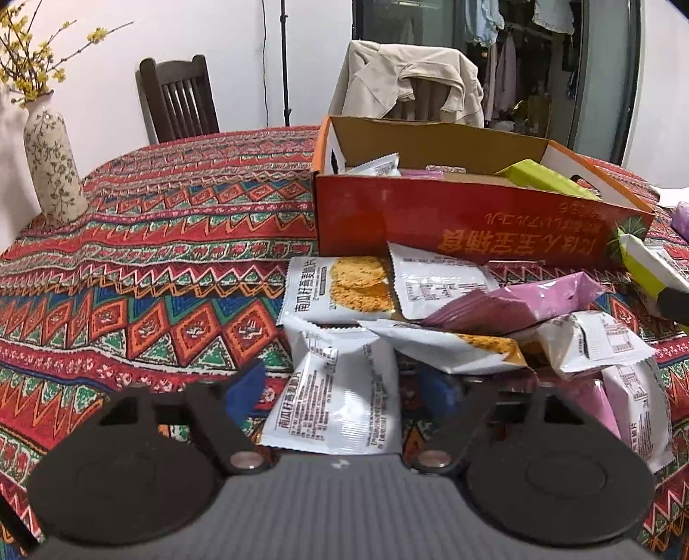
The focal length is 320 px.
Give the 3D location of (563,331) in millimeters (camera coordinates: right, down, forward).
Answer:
(92, 18, 109)

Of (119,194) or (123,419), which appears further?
(119,194)

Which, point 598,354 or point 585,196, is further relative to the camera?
point 585,196

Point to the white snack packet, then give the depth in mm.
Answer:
(333, 396), 136 mm

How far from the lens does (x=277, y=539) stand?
0.038 metres

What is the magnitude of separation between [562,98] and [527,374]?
4.000 m

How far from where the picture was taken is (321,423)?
126 millimetres

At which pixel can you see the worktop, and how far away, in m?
[150, 275], 0.226 m

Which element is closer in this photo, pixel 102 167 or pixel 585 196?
pixel 585 196

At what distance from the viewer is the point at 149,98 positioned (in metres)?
0.599

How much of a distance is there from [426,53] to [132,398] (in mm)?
1266

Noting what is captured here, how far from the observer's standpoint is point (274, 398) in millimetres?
151

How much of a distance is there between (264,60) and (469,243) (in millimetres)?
1691

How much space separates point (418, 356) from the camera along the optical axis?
0.124 m

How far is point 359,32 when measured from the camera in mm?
1436

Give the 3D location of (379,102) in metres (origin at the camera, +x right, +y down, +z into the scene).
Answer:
(0.135, -0.651, 1.001)

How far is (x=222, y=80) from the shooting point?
104.9 centimetres

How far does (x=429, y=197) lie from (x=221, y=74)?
1.278 m

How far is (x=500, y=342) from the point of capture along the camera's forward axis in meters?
0.115
